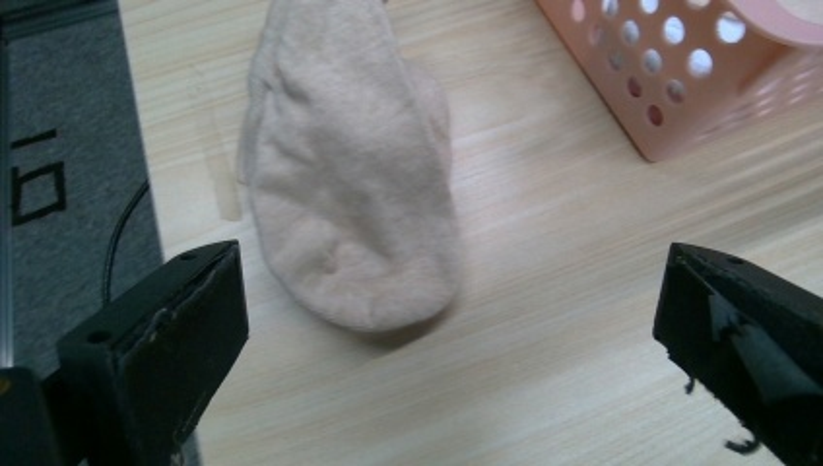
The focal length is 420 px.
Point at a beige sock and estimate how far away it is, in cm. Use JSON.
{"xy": [354, 183], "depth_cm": 16.8}
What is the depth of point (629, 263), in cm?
17.4
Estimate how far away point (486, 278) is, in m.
0.173
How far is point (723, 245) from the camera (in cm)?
17.5
